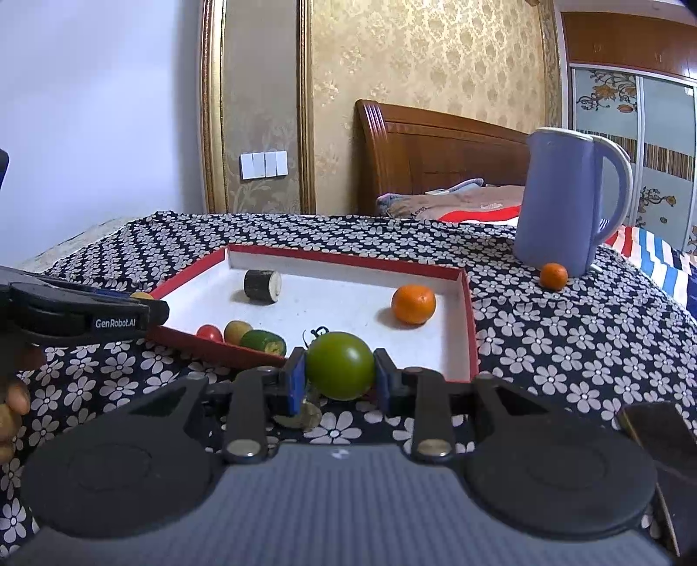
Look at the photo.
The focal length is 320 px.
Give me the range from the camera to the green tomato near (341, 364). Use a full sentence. From the lens, the green tomato near (341, 364) is about 0.126m away.
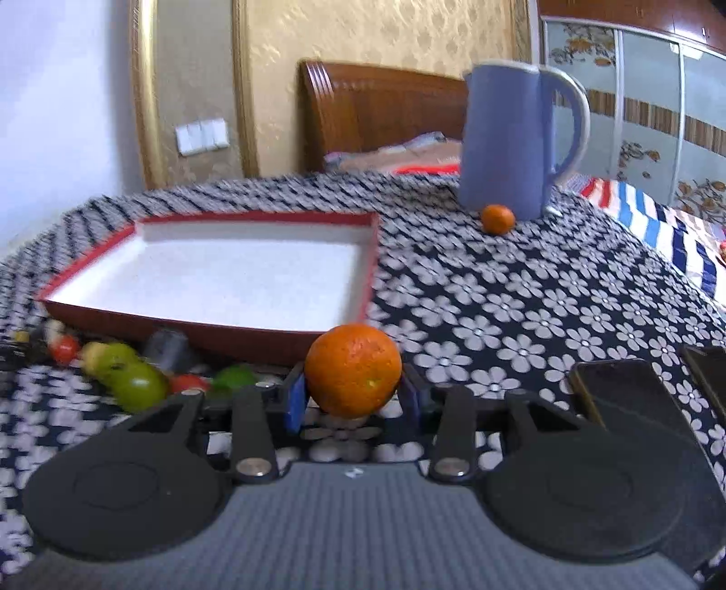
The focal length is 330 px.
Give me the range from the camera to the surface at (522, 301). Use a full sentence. From the lens, the surface at (522, 301) is about 0.267m away.
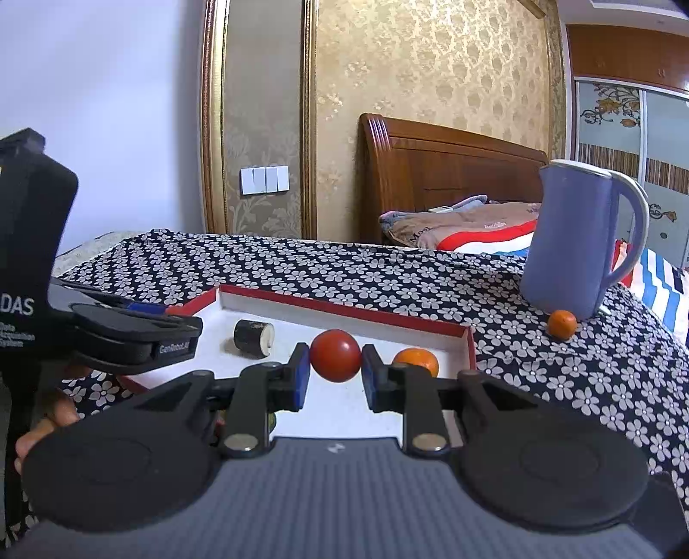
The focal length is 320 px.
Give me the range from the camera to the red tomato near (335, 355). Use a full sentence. From the lens, the red tomato near (335, 355) is about 0.131m away.
